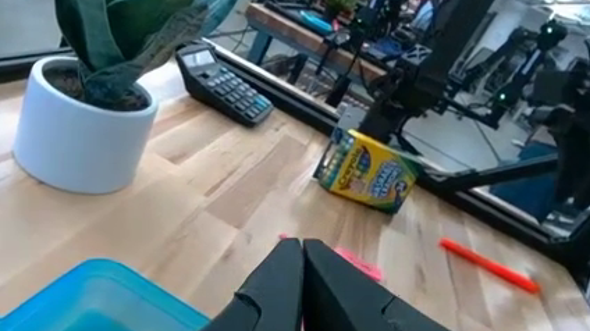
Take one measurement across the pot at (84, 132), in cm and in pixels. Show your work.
Real span ≈ 9.4 cm
Edges: (22, 108), (142, 150)
Span in pixels = sqrt((142 - 22)^2 + (150 - 108)^2) = 127 px
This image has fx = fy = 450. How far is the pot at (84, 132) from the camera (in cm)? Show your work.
Depth = focal length * real span / span in pixels = 450 * 9.4 / 127 = 33.3 cm
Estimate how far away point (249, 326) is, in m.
0.06
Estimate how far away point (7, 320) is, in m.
0.21
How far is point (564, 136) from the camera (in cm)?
47.5
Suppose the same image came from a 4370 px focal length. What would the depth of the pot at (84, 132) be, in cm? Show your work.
Depth = focal length * real span / span in pixels = 4370 * 9.4 / 127 = 323.4 cm
